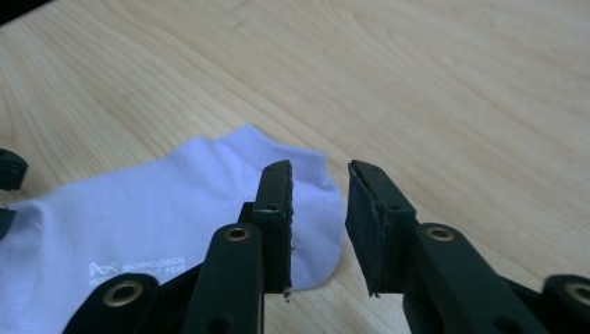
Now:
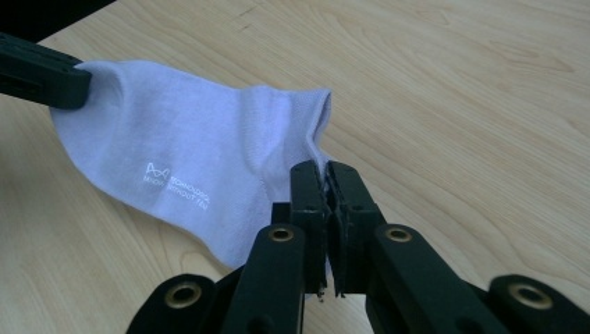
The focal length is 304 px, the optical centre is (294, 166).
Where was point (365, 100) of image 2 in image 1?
[395, 126]
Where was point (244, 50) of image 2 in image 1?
[238, 54]
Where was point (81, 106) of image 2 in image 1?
moved
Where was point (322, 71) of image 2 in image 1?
[337, 85]
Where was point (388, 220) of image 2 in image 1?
hidden
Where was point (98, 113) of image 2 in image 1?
moved
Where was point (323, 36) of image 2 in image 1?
[337, 38]
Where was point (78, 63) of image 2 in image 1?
moved
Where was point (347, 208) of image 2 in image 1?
on the gripper
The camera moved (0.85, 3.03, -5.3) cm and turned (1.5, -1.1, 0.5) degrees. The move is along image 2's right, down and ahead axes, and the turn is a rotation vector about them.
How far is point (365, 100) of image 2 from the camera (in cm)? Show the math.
In image 1: (395, 126)
Lens distortion: small
Corrected for the turn = (395, 126) rotated by (-1.5, 1.1, -0.5) degrees = (401, 133)
Shift in x = 401 - 365 = 36 px
Pixels from centre = 401 - 294 = 107 px
Depth = (focal length * move right - pixels from centre * move ahead) / shift = (304 * 0.85 - 107 * (-5.3)) / 36 = (258.4 - (-567.1)) / 36 = 825.5 / 36 = 22.9 cm
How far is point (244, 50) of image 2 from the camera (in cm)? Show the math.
In image 1: (238, 54)
Lens distortion: small
Corrected for the turn = (238, 54) rotated by (-1.5, 1.1, -0.5) degrees = (244, 64)
Shift in y = 64 - 50 = 14 px
Pixels from centre = 64 - 166 = -102 px
Depth = (focal length * move down - pixels from centre * move ahead) / shift = (304 * 3.03 - (-102) * (-5.3)) / 14 = (921.12 - 540.6) / 14 = 380.52 / 14 = 27.2 cm
